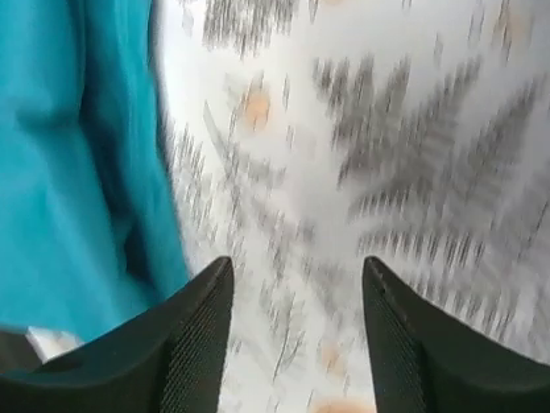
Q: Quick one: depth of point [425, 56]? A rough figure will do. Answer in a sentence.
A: The distance from the camera to point [425, 56] is 6 inches.
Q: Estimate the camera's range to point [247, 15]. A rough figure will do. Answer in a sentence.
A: Looking through the camera, point [247, 15] is about 7 inches away.
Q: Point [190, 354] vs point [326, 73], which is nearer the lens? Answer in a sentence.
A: When point [190, 354] and point [326, 73] are compared by distance to the camera, the closer is point [190, 354].
